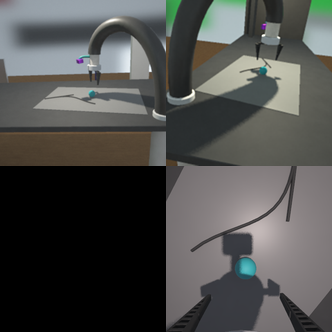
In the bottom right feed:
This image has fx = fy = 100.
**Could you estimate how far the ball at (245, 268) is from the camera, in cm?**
18.1

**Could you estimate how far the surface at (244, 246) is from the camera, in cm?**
21.8

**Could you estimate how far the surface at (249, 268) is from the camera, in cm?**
18.3

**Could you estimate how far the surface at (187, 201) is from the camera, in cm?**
20.8

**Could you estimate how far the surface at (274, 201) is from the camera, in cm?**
20.5

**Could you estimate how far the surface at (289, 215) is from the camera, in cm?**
20.3

